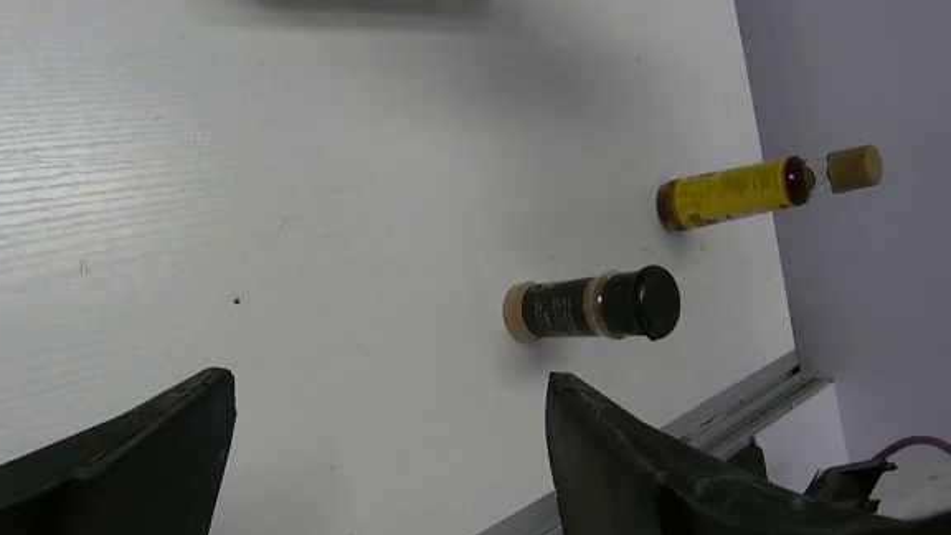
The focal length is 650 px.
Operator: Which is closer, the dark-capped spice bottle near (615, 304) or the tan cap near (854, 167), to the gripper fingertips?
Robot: The dark-capped spice bottle
